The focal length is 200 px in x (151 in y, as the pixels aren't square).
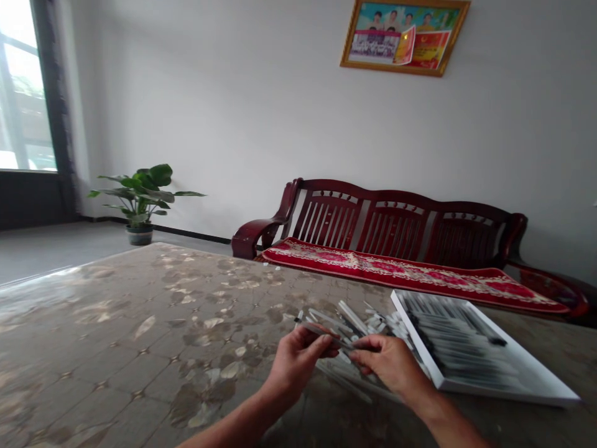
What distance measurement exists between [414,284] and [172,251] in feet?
3.518

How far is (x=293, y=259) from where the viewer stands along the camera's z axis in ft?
3.449

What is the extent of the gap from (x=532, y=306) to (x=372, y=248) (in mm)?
894

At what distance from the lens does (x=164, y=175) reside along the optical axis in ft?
5.411

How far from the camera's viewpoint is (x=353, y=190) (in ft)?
4.663

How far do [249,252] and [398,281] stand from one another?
77.5cm

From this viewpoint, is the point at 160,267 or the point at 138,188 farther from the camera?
the point at 138,188

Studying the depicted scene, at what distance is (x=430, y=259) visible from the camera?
133.7 cm

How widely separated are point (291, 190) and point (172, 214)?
1138 millimetres

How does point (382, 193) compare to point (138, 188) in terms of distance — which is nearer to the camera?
point (382, 193)

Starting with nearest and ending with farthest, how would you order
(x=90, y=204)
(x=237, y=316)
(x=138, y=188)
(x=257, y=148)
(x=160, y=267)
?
(x=237, y=316) < (x=160, y=267) < (x=138, y=188) < (x=257, y=148) < (x=90, y=204)

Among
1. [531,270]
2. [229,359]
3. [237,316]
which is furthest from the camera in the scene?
[531,270]

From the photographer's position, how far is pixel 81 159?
6.617 feet

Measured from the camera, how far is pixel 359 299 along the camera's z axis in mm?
578

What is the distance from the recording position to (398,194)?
136.4 cm

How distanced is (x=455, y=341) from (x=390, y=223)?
1118mm

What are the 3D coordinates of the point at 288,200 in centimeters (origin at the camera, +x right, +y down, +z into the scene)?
(-6.5, -23.8, 150.1)

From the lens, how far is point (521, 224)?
1181 millimetres

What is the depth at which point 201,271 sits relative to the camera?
664 mm

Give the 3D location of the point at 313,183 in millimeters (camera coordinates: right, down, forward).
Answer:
(119, -401, 1444)

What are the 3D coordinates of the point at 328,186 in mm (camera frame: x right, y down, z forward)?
(226, -371, 1439)

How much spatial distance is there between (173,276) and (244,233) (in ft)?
1.456

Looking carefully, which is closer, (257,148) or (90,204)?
(257,148)
